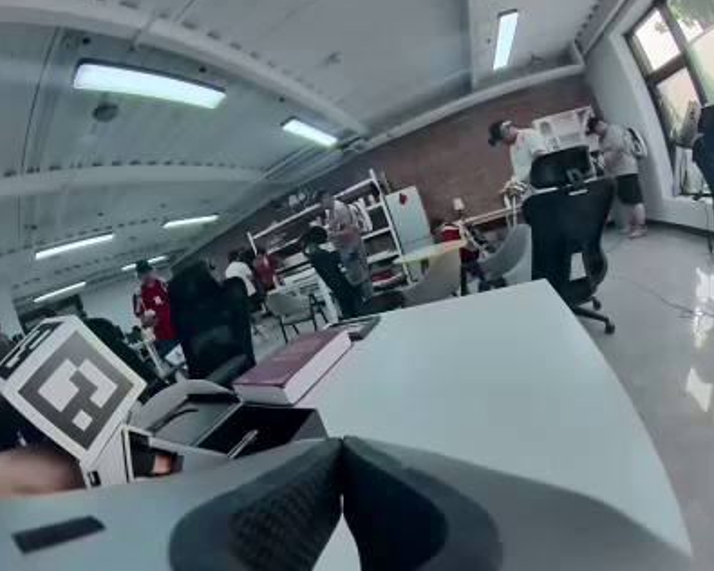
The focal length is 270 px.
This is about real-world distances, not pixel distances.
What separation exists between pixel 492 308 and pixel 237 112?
336.2 centimetres

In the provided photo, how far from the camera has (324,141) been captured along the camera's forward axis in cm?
356.3

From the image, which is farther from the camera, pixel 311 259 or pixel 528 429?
pixel 311 259

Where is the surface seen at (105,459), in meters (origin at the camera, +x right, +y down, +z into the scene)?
(-0.142, 0.097, 0.101)

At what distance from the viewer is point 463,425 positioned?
25.4cm

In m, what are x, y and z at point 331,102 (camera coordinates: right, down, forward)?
(-0.305, -2.409, 3.235)

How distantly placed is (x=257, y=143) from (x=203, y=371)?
3.50 metres

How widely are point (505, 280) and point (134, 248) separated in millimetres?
5986

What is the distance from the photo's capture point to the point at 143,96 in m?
1.75

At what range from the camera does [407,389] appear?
1.165 ft

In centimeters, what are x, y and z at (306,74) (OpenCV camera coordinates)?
(-50.8, -225.6, 251.4)

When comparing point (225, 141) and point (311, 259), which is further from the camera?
point (225, 141)

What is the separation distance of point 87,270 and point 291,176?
14.440ft

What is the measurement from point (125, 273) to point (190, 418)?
6.31 meters

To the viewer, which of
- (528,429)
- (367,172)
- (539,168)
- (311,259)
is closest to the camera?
(528,429)

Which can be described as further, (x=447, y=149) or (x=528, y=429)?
(x=447, y=149)

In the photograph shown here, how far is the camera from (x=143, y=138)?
7.450ft

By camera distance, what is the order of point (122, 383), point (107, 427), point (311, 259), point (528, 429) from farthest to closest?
point (311, 259), point (528, 429), point (122, 383), point (107, 427)

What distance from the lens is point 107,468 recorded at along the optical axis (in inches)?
3.90

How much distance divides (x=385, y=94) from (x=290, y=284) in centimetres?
295.2

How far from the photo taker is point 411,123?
4.06m

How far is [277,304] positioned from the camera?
2.72 m

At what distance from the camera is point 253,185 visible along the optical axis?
4.67 m
